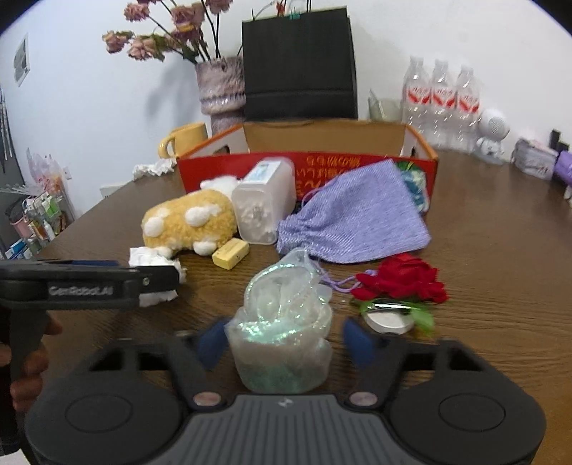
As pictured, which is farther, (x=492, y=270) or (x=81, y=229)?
(x=81, y=229)

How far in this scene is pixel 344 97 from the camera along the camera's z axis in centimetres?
48.1

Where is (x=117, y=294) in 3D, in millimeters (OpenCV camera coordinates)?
(-97, 20, 127)

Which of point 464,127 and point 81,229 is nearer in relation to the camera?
point 81,229

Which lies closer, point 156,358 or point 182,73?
point 156,358

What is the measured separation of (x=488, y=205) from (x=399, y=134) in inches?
8.43

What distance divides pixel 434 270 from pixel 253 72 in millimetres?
591

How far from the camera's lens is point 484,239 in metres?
0.242

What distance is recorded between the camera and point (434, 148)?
1.748ft

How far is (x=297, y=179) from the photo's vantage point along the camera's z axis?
30.4cm

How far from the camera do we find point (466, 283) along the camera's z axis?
19.7 centimetres

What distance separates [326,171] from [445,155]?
15.34 inches

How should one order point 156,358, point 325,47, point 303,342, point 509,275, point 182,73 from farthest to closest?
point 182,73 → point 325,47 → point 509,275 → point 303,342 → point 156,358

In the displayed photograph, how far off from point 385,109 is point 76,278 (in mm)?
673

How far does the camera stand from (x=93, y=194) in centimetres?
117.8

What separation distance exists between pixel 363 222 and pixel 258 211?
10.0 cm

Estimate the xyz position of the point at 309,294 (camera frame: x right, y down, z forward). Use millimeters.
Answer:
(10, 17, 121)

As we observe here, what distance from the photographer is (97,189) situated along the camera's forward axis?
44.72 inches

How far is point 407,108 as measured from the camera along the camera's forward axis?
499 mm

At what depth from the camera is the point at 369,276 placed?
166mm

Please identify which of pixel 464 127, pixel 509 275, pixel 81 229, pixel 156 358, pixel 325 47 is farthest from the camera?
pixel 464 127

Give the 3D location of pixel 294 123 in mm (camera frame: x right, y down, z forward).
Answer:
(12, -262, 471)

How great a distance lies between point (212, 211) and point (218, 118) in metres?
0.505
